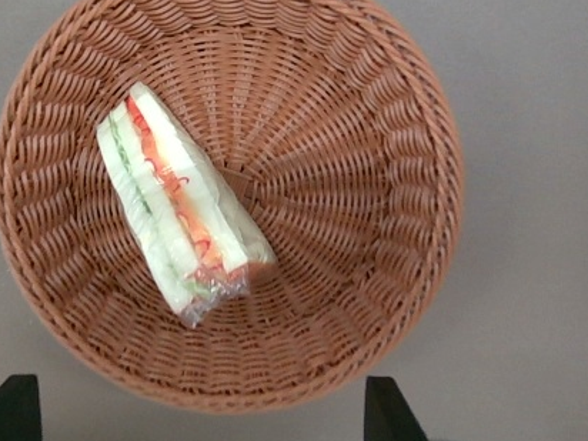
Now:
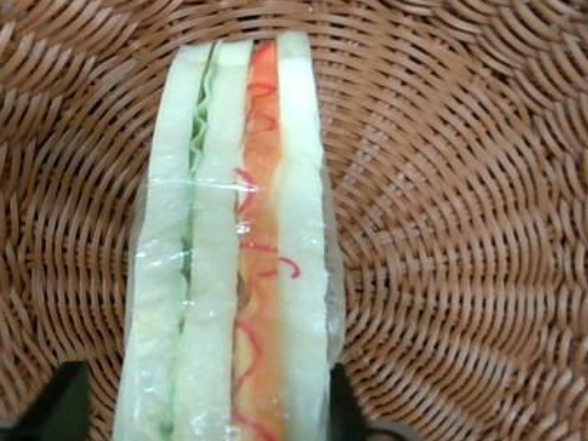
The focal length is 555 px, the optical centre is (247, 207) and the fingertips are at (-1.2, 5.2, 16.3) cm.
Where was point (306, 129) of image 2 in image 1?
[160, 123]
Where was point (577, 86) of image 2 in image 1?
[329, 34]
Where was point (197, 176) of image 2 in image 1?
[132, 173]
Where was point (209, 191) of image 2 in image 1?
[139, 175]
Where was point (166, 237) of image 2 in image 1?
[133, 204]
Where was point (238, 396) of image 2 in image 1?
[190, 237]
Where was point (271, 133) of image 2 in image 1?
[149, 134]
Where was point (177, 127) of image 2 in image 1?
[114, 161]
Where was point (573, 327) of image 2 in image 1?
[395, 158]
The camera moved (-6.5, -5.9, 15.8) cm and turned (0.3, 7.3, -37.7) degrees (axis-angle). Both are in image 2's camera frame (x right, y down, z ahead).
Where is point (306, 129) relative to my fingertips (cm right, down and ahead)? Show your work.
In image 1: (160, 123)
Lens distortion: small
Without the rotation = (160, 123) rotated by (-0.3, -7.3, 37.7) degrees = (162, 65)
Disparity in x = 162 − 306 = -144 px
Pixels from centre = 162 − 247 = -85 px
Depth = (focal length × move right − pixels from centre × move ahead) / disparity = (555 × (-6.5) − (-85) × 15.8) / (-144) = (-3607.5 − (-1343)) / (-144) = -2264.5 / (-144) = 15.7 cm
Right of the camera = (x − centre x) × depth / focal length = (306 − 247) × 15.7 / 555 = 1.7 cm
Down from the camera = (y − centre y) × depth / focal length = (129 − 207) × 15.7 / 555 = -2.2 cm
From the fingertips = (right, down, depth) − fingertips = (1.7, -2.2, 15.7) − (-1.2, 5.2, 16.3) = (2.9, -7.4, -0.6) cm
If I closed now, would that point be between the fingertips? no
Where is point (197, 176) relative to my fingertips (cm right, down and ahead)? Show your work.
In image 1: (132, 173)
Lens distortion: small
Without the rotation = (132, 173) rotated by (-0.3, -7.3, 37.7) degrees = (107, 87)
Disparity in x = 107 − 197 = -90 px
Pixels from centre = 107 − 247 = -140 px
Depth = (focal length × move right − pixels from centre × move ahead) / disparity = (555 × (-6.5) − (-140) × 15.8) / (-90) = (-3607.5 − (-2212)) / (-90) = -1395.5 / (-90) = 15.5 cm
Right of the camera = (x − centre x) × depth / focal length = (197 − 247) × 15.5 / 555 = -1.4 cm
Down from the camera = (y − centre y) × depth / focal length = (176 − 207) × 15.5 / 555 = -0.9 cm
From the fingertips = (right, down, depth) − fingertips = (-1.4, -0.9, 15.5) − (-1.2, 5.2, 16.3) = (-0.2, -6.1, -0.8) cm
If I closed now, would that point be between the fingertips? no
